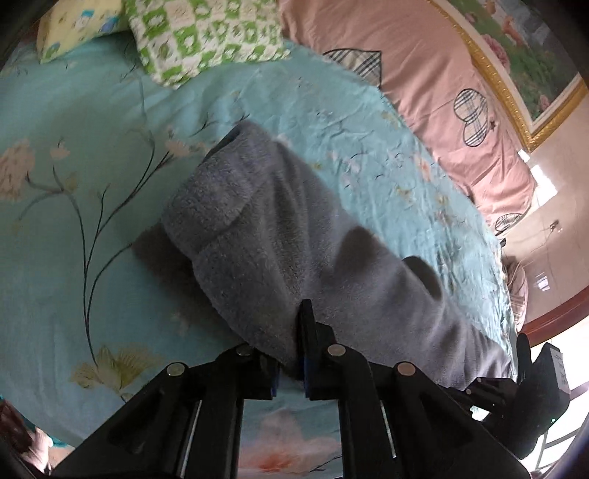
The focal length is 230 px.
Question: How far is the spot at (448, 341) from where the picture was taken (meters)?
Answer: 0.21 m or so.

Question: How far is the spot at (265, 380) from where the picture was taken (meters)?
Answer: 0.07 m or so.

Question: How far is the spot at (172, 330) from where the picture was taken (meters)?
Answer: 0.12 m or so.

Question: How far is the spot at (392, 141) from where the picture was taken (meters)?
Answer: 0.47 m or so.

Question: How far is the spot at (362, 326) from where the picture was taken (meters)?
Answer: 0.16 m or so.

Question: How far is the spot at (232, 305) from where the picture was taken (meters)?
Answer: 0.10 m or so.

